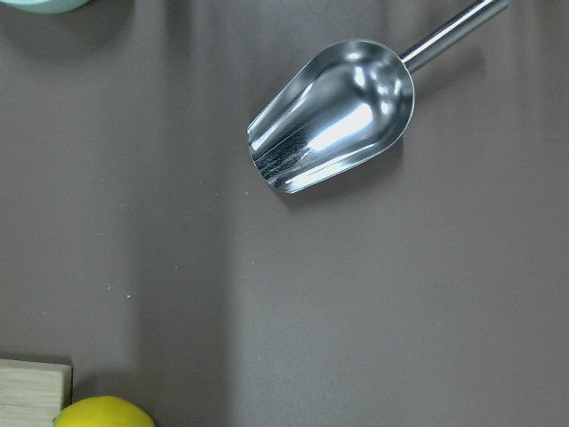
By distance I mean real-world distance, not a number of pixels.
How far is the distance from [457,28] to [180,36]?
0.24m

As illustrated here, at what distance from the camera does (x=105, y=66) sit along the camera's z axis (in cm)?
37.9

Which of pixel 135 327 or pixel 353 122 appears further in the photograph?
pixel 135 327

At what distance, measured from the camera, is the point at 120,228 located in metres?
0.38

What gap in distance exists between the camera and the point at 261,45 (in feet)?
1.24

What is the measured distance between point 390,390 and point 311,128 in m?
0.24

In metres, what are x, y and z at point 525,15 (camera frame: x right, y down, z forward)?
(0.218, -0.179, 0.372)

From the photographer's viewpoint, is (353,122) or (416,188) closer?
(353,122)

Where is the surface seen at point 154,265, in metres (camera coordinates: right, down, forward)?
(-0.120, 0.049, 0.377)

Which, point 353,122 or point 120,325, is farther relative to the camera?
point 120,325

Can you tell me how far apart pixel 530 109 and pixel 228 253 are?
0.30 metres

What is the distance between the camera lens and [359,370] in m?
0.37

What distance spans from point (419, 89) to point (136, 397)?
38.2 centimetres

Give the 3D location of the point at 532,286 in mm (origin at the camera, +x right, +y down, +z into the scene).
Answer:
(223, 67, 371)

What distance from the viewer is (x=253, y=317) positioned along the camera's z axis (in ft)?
1.23

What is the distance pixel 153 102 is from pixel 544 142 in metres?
0.36

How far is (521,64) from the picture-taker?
37.2cm

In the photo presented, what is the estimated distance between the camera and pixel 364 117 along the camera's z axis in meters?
0.35

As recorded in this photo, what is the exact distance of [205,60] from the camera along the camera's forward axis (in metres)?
0.38

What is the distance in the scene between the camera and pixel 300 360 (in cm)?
37.4

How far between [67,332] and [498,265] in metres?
0.40
